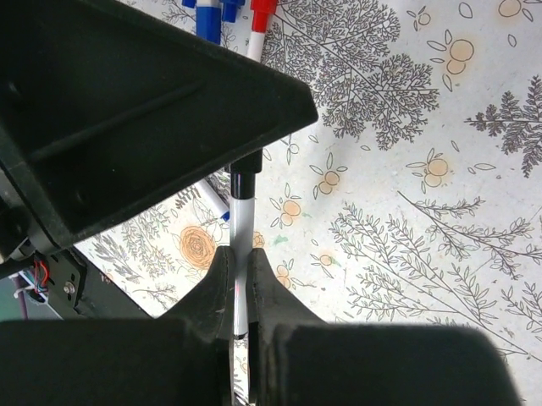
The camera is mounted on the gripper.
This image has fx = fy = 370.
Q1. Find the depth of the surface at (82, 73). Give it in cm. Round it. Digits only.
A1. 9

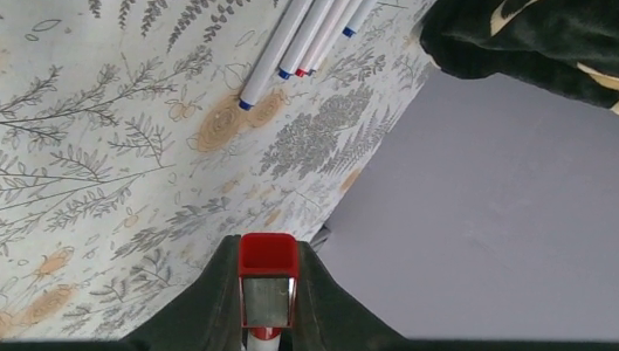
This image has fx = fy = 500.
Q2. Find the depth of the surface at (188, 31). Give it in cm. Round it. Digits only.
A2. 21

